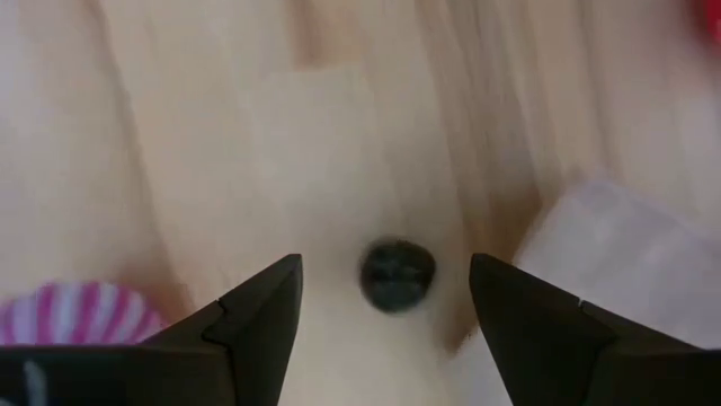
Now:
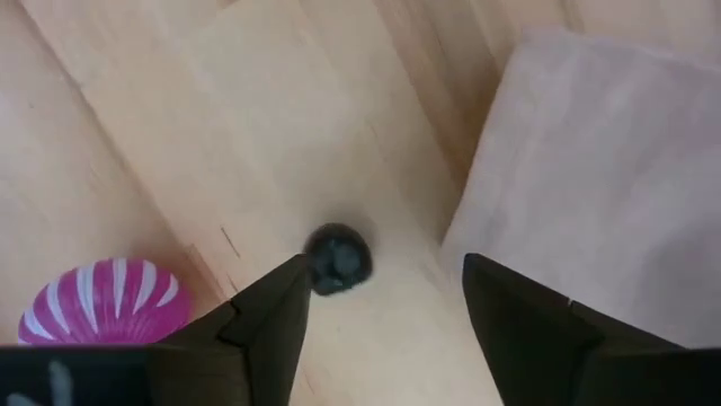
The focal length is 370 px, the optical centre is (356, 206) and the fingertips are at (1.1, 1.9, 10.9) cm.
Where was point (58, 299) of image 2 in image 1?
[29, 318]
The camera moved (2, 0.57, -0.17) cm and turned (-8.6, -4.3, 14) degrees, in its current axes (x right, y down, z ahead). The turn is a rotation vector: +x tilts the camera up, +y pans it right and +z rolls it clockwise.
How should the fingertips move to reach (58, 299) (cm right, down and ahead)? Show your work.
Same point in image 1: (29, 318)
Lens distortion: small
Corrected for the turn = (29, 318) rotated by (8.6, 4.3, -14) degrees = (114, 320)
Parallax in x = 114 - 58 = 56 px
Pixels from centre = 114 - 356 = -242 px
Depth = (focal length × move right - pixels from centre × move ahead) / parallax = (370 × 2 - (-242) × (-0.17)) / 56 = (740 - 41.14) / 56 = 698.86 / 56 = 12.5 cm
Right of the camera = (x - centre x) × depth / focal length = (58 - 356) × 12.5 / 370 = -10.1 cm
Down from the camera = (y - centre y) × depth / focal length = (299 - 206) × 12.5 / 370 = 3.1 cm
Offset = (right, down, depth) - fingertips = (-10.1, 3.1, 12.5) - (1.1, 1.9, 10.9) = (-11.2, 1.2, 1.6) cm
Would closing now pinch that exact spot? no
